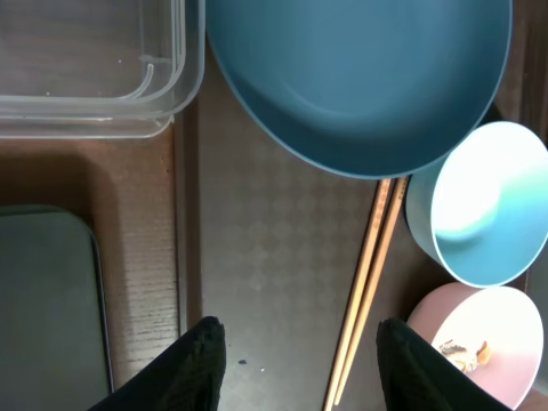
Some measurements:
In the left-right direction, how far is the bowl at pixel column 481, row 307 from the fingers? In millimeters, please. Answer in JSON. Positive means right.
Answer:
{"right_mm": 152}
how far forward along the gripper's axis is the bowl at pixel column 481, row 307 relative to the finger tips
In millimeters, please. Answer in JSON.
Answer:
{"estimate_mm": 169}
